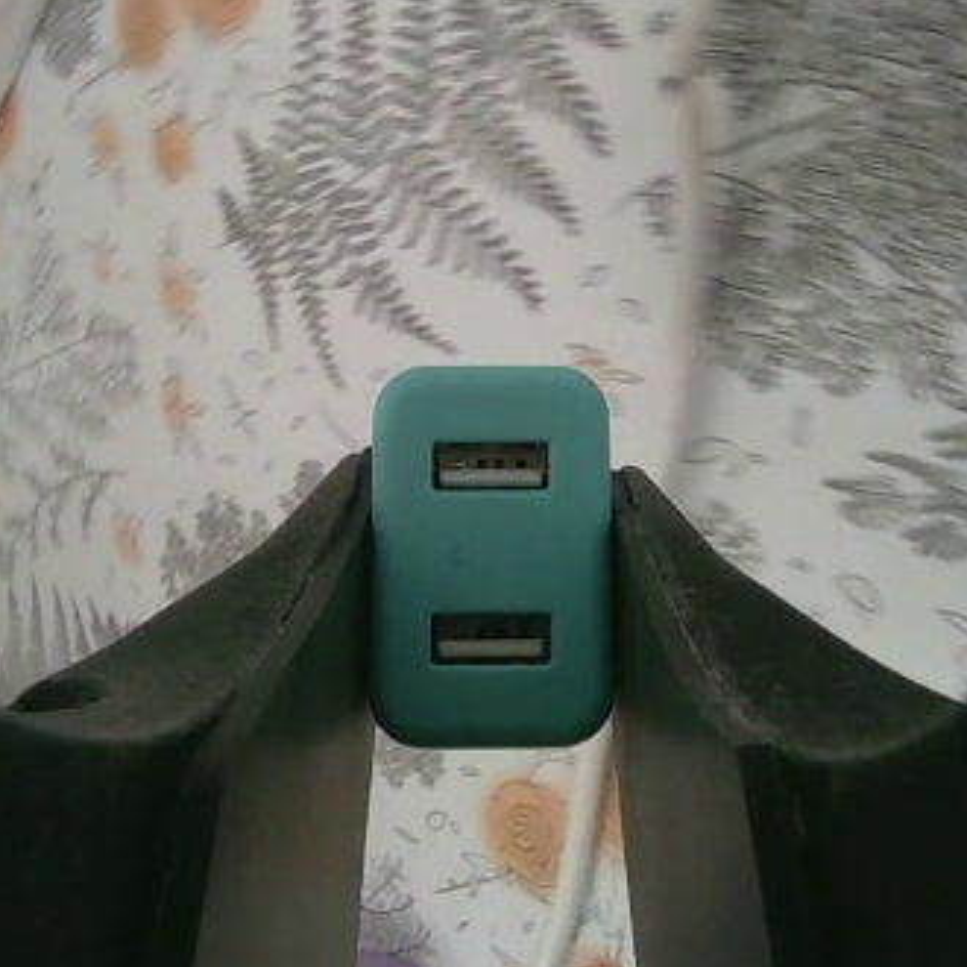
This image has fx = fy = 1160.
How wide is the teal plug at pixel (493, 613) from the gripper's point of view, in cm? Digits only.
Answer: 2.2
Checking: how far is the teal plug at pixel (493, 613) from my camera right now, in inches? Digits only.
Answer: 4.6
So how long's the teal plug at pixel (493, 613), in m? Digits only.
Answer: 0.039
